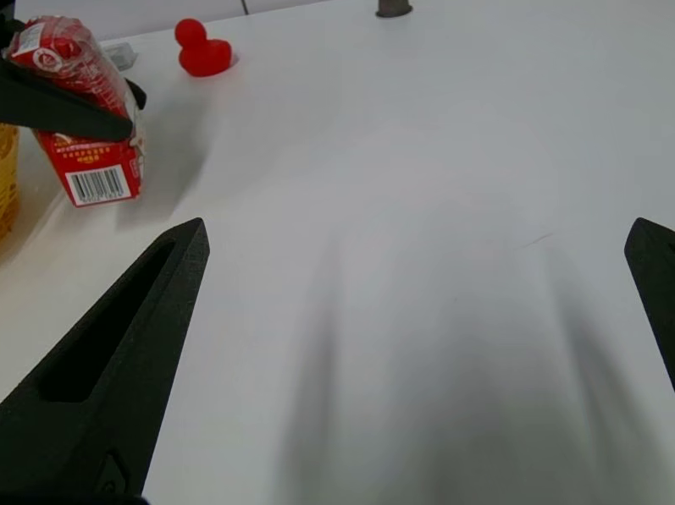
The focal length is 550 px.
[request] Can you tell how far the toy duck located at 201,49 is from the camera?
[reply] 471 mm
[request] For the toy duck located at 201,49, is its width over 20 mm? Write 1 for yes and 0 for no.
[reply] 1
